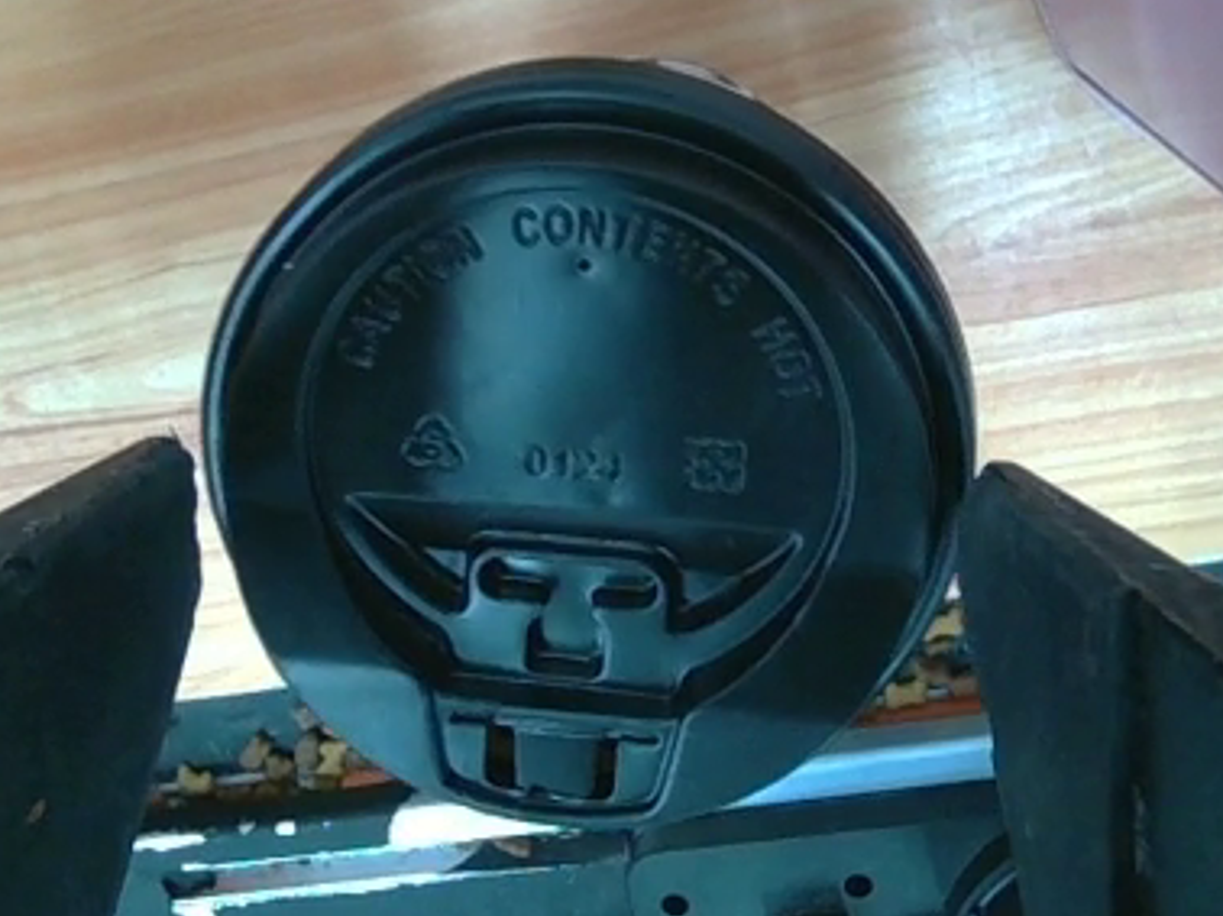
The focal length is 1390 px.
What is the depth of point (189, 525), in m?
0.145
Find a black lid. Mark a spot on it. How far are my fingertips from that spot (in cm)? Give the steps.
Where the fingertips would meet: at (574, 474), depth ~ 14.9 cm
Black lid: at (590, 412), depth ~ 14.1 cm
Forward = object depth - fingertip depth = 14.1 - 14.9 = -0.8 cm
Right of the fingertips ~ 0.2 cm
Down from the fingertips ~ -0.7 cm
Total distance = sqrt(forward**2 + right**2 + down**2) = sqrt((-0.8)**2 + 0.2**2 + (-0.7)**2) = 1.1 cm
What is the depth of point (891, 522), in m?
0.142
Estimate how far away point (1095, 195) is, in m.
0.254
